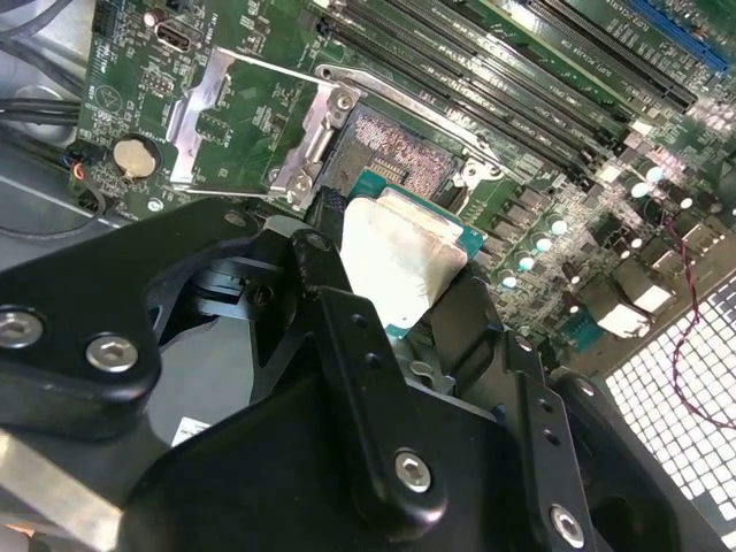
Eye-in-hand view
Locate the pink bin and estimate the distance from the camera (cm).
I don't see any pink bin in this image.

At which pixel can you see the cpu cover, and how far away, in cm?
column 308, row 143, 21.8 centimetres

